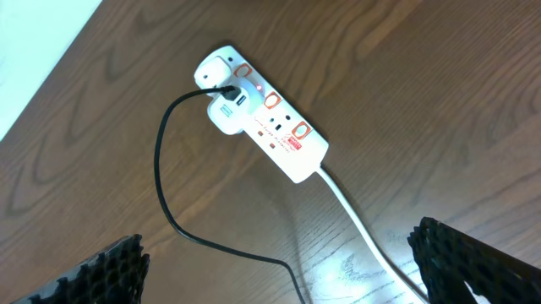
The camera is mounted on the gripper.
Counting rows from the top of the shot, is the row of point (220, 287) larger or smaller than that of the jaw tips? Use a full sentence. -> The row number is larger for point (220, 287).
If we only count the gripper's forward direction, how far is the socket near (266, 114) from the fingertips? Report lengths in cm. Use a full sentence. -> The axial distance from the jaws to the socket near (266, 114) is 26.6 cm.
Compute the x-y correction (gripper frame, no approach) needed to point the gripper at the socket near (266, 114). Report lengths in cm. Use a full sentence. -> The sideways and vertical offset from the gripper's axis to the socket near (266, 114) is 0.4 cm left and 3.2 cm down.
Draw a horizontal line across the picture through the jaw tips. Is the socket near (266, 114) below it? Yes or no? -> No.
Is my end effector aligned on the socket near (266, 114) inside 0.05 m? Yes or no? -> yes
